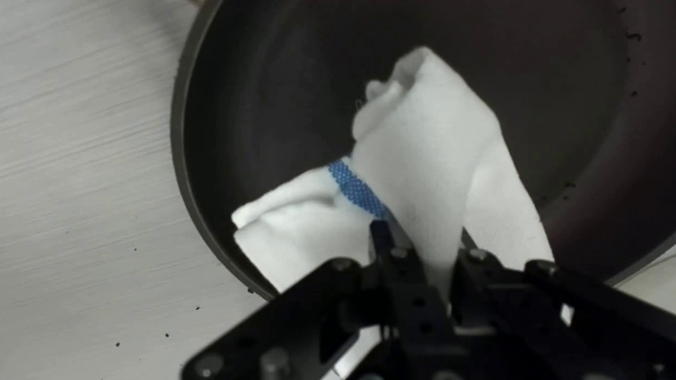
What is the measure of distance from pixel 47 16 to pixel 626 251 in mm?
353

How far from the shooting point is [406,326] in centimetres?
9.0

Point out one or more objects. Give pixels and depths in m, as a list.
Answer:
- towel (432, 148): 0.151 m
- pan (295, 87): 0.240 m

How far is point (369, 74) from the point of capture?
9.37 inches

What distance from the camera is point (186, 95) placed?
0.603 ft

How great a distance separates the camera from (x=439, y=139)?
15.1cm

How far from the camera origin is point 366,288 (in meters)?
0.119

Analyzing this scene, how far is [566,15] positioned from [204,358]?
0.237m

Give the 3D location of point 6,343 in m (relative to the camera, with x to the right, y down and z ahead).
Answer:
(-0.326, 0.151, 0.397)

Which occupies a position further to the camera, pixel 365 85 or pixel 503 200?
pixel 365 85

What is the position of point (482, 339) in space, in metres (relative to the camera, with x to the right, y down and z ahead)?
(0.034, 0.036, 0.096)

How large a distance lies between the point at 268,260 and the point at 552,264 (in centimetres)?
12.3

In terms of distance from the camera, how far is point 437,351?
7.9 cm

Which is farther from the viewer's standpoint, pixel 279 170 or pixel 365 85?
pixel 279 170

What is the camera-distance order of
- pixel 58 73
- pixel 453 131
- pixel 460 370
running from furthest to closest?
1. pixel 58 73
2. pixel 453 131
3. pixel 460 370

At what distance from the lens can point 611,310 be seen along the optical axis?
0.103m

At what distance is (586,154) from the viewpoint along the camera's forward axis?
25.7 centimetres

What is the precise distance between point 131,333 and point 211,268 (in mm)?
134
